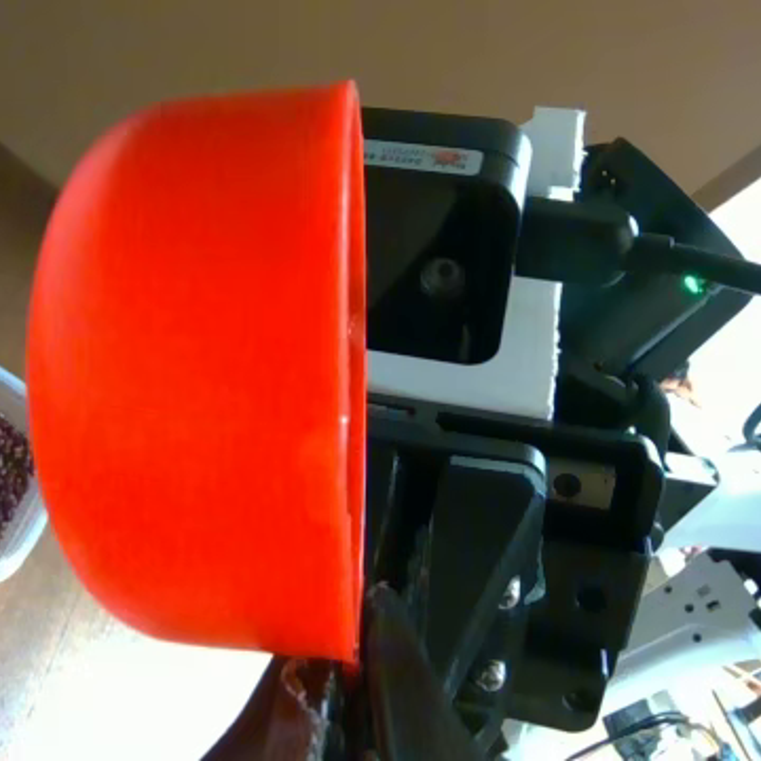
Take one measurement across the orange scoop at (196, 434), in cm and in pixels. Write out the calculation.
True span: about 6.1 cm
Opposite edges: (196, 100), (196, 641)
Apparent span = 641 - 100 = 541 px
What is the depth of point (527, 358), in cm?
14.3
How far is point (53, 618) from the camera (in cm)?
46.4
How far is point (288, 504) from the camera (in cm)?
6.6
